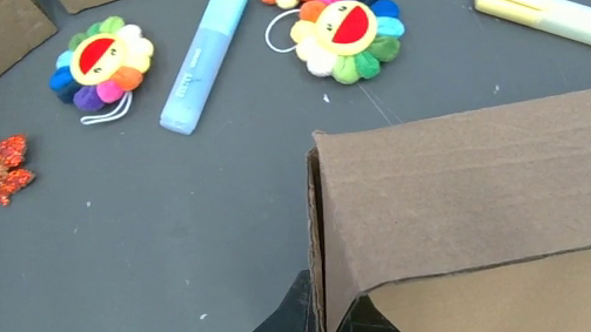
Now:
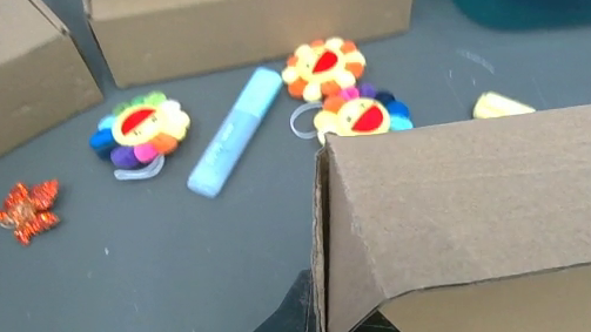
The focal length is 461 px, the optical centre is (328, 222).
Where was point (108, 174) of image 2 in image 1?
[75, 118]
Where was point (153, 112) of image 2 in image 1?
[111, 42]
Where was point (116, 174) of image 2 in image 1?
[83, 119]
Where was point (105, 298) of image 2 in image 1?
[93, 253]
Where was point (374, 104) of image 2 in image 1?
[358, 6]
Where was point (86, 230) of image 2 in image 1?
[63, 183]
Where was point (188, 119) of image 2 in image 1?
[151, 45]
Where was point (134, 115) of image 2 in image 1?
[91, 48]
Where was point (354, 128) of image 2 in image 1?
[335, 39]
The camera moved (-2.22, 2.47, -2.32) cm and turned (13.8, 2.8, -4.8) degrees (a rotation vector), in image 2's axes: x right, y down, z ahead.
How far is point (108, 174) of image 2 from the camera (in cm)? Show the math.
Same point in image 1: (75, 118)
Lens distortion: small
With the camera's turn undone = (75, 118) rotated by (-13.8, -2.8, 4.8) degrees = (58, 208)
Parallax in x = 58 - 108 = -50 px
Pixels from centre = 58 - 328 = -270 px
Depth = (focal length * move right - pixels from centre * move ahead) / parallax = (461 * (-2.22) - (-270) * (-2.32)) / (-50) = (-1023.42 - 626.4) / (-50) = -1649.82 / (-50) = 33.0 cm
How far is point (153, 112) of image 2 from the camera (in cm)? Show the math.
Same point in image 1: (111, 42)
Lens distortion: small
With the camera's turn undone = (111, 42) rotated by (-13.8, -2.8, 4.8) degrees = (109, 141)
Parallax in x = 109 - 153 = -44 px
Pixels from centre = 109 - 328 = -219 px
Depth = (focal length * move right - pixels from centre * move ahead) / parallax = (461 * (-2.22) - (-219) * (-2.32)) / (-44) = (-1023.42 - 508.08) / (-44) = -1531.5 / (-44) = 34.8 cm
